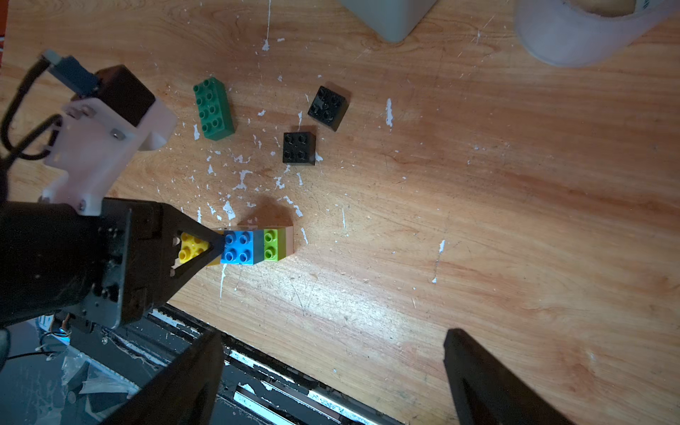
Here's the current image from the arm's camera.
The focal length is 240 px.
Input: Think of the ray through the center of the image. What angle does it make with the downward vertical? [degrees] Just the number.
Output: 14
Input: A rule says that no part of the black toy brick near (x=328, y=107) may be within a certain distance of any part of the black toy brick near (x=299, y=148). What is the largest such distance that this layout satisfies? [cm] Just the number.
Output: 1.5
